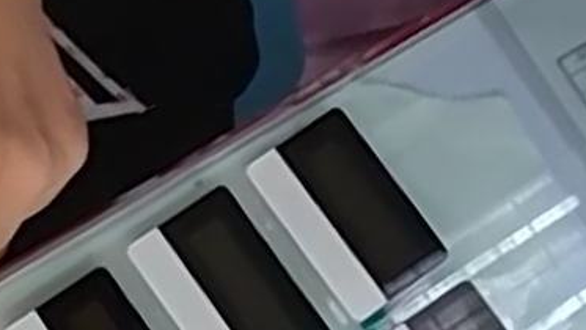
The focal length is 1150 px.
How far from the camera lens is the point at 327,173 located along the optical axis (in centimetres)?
32.9

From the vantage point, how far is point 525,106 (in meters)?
0.35

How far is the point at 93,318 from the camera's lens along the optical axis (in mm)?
310

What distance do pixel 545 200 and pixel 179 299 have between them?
0.11m

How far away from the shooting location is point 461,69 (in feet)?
1.16

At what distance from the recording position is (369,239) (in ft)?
1.07

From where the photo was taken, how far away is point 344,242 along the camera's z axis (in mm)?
325

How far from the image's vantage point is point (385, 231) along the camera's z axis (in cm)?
32.7

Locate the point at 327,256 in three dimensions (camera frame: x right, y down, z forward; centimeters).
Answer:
(1.0, 2.6, 32.4)

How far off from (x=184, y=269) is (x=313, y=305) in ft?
0.12

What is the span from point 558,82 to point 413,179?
58 millimetres

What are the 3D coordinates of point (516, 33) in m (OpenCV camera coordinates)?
(0.067, -0.039, 0.358)

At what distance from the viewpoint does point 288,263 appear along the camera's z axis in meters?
0.32

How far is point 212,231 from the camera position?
0.32 m

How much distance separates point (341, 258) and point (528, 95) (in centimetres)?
8.0

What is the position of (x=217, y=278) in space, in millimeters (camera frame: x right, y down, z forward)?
(-21, 32, 317)
